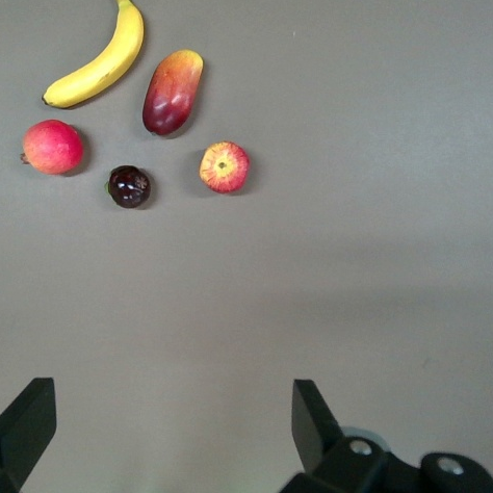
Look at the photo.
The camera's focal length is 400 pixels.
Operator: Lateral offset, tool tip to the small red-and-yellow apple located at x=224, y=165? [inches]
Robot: Right: 1.7 in.
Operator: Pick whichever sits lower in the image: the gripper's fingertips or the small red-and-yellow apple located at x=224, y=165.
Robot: The gripper's fingertips.
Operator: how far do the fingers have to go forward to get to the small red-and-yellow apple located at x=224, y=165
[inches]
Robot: Approximately 15.0 in.
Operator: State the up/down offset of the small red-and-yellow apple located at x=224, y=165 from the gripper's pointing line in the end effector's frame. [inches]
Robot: Up: 5.4 in.
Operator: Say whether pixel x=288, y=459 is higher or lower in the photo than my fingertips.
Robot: Lower.
